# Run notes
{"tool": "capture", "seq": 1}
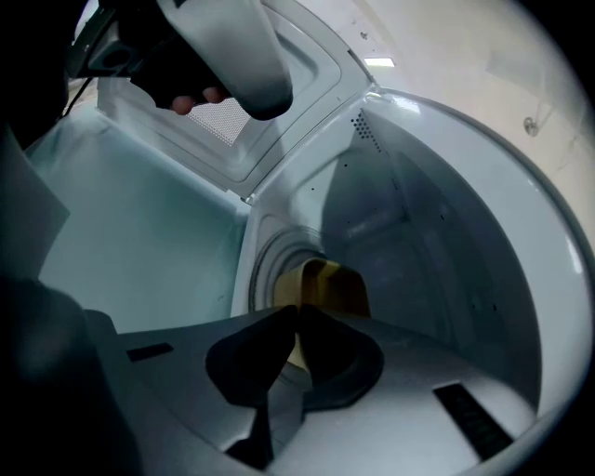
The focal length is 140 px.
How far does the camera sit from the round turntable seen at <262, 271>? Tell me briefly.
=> Approximately 0.159 metres.
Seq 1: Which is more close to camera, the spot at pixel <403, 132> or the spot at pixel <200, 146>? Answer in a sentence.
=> The closer one is the spot at pixel <403, 132>.
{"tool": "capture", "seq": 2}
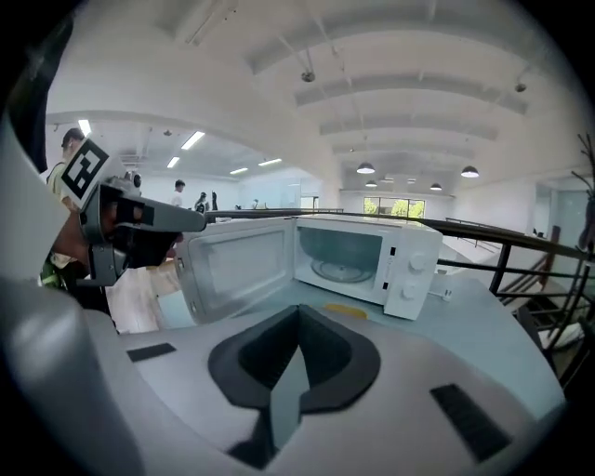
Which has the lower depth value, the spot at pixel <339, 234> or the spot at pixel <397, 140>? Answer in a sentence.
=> That would be the spot at pixel <339, 234>.
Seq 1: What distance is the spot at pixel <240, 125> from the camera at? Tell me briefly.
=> 0.144 metres from the camera.
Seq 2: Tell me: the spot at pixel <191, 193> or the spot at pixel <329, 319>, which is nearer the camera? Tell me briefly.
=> Closer: the spot at pixel <329, 319>
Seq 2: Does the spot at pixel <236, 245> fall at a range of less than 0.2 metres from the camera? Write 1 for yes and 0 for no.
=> 0
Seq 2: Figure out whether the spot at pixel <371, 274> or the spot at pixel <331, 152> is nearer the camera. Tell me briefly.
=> Looks like the spot at pixel <371, 274>.
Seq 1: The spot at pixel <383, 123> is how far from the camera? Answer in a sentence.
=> That's 0.088 metres.
